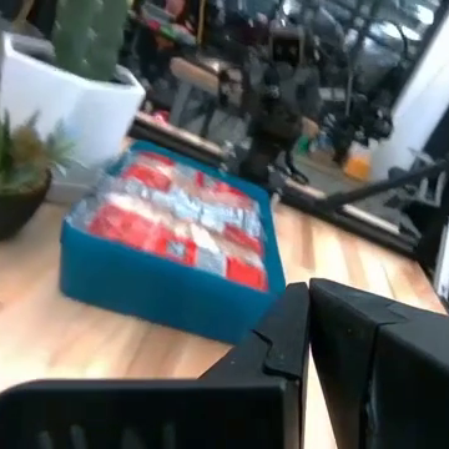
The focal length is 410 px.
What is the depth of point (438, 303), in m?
0.621
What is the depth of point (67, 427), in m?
0.037
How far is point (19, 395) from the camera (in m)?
0.036
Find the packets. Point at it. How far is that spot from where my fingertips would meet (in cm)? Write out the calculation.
Where the fingertips would meet: pixel (306, 298), depth ≈ 11.0 cm
Packets: pixel (183, 218), depth ≈ 37.6 cm
Forward = object depth − fingertip depth = 37.6 − 11.0 = 26.6 cm
Right of the fingertips ≈ -9.0 cm
Down from the fingertips ≈ -2.8 cm
Straight-line distance = √(forward² + right² + down²) = √(26.6² + (-9.0)² + (-2.8)²) = 28.2 cm
